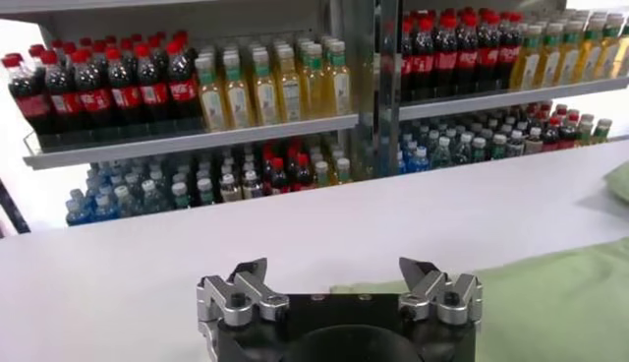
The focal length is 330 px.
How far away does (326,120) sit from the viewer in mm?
930

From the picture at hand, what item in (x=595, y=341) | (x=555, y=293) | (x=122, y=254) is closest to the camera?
(x=595, y=341)

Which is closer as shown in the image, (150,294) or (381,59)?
(150,294)

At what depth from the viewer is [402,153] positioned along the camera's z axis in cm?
112.2

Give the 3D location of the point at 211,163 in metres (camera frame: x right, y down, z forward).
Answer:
(-0.347, -0.076, 1.095)

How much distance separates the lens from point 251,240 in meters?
0.354

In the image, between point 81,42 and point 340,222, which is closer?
point 340,222

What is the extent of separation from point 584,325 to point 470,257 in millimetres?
95

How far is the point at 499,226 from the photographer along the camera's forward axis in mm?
349

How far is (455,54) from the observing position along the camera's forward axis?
96.0 cm

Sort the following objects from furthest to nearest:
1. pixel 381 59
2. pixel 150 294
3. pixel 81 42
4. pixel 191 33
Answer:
pixel 191 33, pixel 81 42, pixel 381 59, pixel 150 294

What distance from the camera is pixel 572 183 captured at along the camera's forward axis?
41.4 cm

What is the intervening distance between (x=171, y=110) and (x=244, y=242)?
0.655m

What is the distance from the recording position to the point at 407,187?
1.404ft

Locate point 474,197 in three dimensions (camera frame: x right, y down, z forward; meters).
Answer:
(0.198, 0.014, 0.401)

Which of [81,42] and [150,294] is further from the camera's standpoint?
[81,42]

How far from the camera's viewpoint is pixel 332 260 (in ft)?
1.048

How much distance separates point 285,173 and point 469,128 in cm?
72.6

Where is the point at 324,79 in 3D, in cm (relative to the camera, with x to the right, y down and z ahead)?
(2.9, -30.4, 92.2)

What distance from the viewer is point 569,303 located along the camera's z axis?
0.257 m

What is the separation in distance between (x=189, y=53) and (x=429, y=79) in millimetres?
699

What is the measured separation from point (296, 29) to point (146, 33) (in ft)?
1.608

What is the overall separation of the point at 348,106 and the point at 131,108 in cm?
58.5
